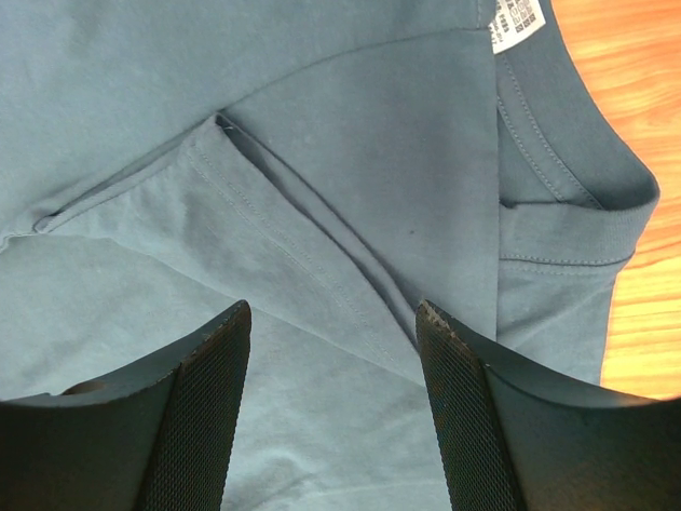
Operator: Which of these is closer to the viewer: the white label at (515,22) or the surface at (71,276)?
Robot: the white label at (515,22)
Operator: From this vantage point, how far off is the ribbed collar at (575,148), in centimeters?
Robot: roughly 16.9 cm
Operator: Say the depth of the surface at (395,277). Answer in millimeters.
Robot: roughly 202 mm
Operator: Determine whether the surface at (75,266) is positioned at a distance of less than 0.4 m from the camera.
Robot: yes
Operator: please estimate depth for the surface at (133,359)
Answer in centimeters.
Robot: roughly 24.5 cm
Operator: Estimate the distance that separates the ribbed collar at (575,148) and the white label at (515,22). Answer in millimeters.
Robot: roughly 55 mm
